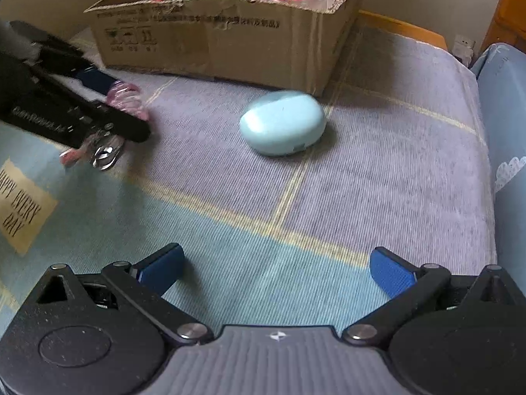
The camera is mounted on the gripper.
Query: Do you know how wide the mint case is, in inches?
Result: About 2.3 in.
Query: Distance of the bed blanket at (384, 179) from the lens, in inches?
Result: About 7.2 in.
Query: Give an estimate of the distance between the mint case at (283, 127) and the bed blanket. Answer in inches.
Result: About 3.0 in.
